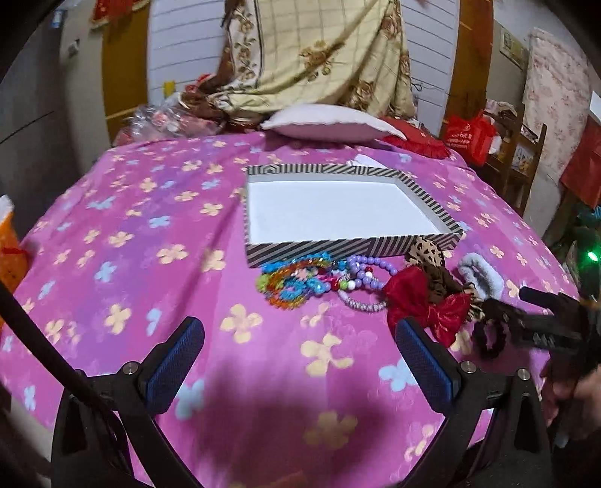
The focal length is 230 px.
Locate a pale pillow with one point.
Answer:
(331,124)

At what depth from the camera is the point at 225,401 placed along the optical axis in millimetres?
155

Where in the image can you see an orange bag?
(9, 248)

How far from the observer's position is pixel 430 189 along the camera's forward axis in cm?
49.6

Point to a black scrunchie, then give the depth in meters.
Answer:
(490, 340), 0.201 meters

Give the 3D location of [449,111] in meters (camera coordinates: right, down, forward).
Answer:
(0.945, -0.898, 1.043)

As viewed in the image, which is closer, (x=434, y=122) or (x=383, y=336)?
(x=383, y=336)

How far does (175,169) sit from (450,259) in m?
0.59

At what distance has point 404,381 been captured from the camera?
0.577ft

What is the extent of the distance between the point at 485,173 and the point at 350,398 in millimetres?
1403

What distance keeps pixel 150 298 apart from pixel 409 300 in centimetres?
28.6

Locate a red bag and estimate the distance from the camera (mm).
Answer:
(470, 137), 933 mm

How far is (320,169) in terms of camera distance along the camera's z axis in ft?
1.42

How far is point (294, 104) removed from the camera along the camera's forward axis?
81.6 cm

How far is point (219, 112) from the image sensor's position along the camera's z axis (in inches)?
30.58

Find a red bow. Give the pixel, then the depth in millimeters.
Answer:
[425, 300], 216 millimeters

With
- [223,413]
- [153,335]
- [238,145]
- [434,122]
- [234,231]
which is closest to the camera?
[223,413]

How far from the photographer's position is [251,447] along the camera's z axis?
0.420 ft

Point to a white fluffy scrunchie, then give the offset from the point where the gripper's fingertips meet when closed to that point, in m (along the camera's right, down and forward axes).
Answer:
(483, 276), offset (0.244, -0.002, 0.107)

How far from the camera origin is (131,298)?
0.21 meters

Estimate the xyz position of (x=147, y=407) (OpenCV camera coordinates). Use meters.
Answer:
(-0.049, 0.050, 0.049)

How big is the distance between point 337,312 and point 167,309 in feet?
0.59

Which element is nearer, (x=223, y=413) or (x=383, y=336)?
(x=223, y=413)
